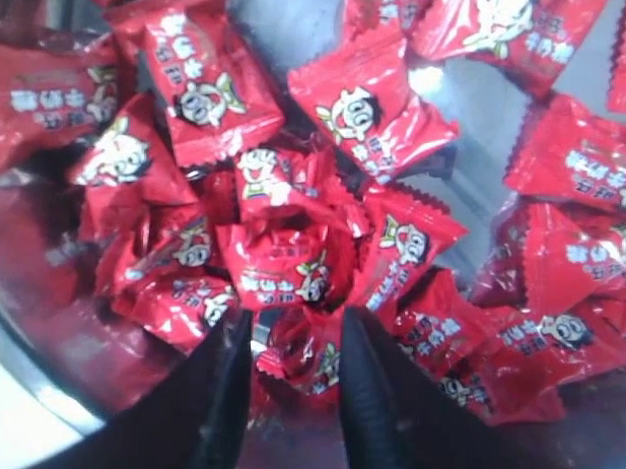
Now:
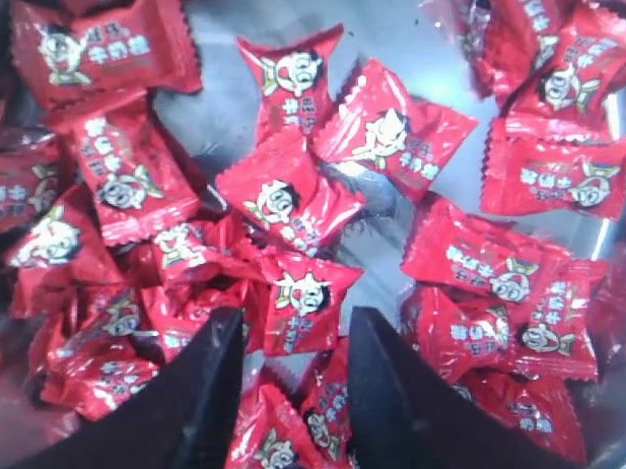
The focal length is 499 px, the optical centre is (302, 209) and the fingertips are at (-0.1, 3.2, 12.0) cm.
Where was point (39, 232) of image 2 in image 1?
[103, 147]
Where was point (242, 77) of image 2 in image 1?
out of view
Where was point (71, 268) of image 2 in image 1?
[142, 186]
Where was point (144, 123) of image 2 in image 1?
[225, 21]
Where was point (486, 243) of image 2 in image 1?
[620, 145]
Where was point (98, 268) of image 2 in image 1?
[171, 187]
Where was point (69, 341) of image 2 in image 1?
[140, 262]
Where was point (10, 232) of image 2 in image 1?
[72, 146]
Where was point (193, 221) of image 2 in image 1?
[280, 150]
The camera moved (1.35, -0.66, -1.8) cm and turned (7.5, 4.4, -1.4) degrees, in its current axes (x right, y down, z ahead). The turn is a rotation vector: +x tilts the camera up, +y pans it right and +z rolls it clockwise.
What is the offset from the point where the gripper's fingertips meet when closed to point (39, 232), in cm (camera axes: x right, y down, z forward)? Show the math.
In image 1: (103, 147)
Lens distortion: small
With the camera's turn undone = (103, 147) rotated by (-7.5, -4.4, 1.4) degrees = (60, 206)
Shift in y = 206 - 232 = -26 px
Pixels from centre = 206 - 209 = -3 px
Depth = (focal length × move down - pixels from centre × move ahead) / shift = (499 × (-0.66) - (-3) × (-1.8)) / (-26) = (-329.34 - 5.4) / (-26) = -334.74 / (-26) = 12.9 cm
Right of the camera = (x - centre x) × depth / focal length = (39 - 302) × 12.9 / 499 = -6.8 cm
Down from the camera = (y - centre y) × depth / focal length = (232 - 209) × 12.9 / 499 = 0.6 cm
From the fingertips = (right, down, depth) - fingertips = (-6.8, 0.6, 12.9) - (-0.1, 3.2, 12.0) = (-6.7, -2.6, 0.9) cm
If I closed now, would that point be between the fingertips? no
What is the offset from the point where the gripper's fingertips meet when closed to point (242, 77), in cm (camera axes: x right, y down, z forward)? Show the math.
In image 1: out of view, so can't triangulate
Depth by eye ≈ 14.2 cm
Right of the camera = (x - centre x) × depth / focal length = (242 - 302) × 14.2 / 499 = -1.7 cm
Down from the camera = (y - centre y) × depth / focal length = (77 - 209) × 14.2 / 499 = -3.8 cm
From the fingertips = (right, down, depth) - fingertips = (-1.7, -3.8, 14.2) - (-0.1, 3.2, 12.0) = (-1.6, -7.0, 2.2) cm
If I closed now, would that point be between the fingertips? no
